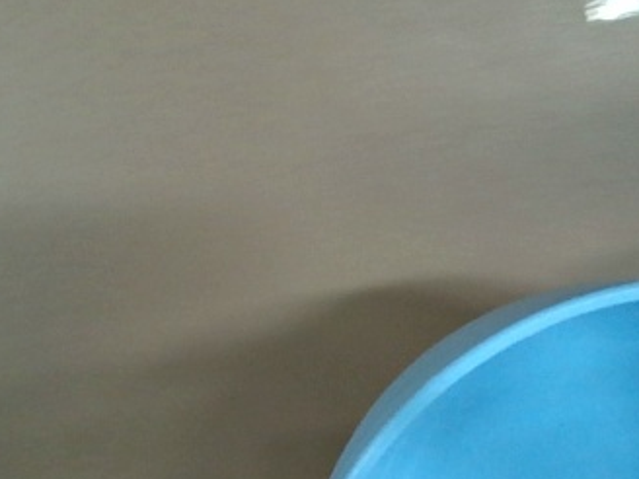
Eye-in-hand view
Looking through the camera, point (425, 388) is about 129 millimetres away.
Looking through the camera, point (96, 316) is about 202 millimetres away.
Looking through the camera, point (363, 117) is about 199 millimetres away.
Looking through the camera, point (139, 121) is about 197 millimetres away.
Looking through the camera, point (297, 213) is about 201 millimetres away.
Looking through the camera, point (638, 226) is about 207 millimetres away.
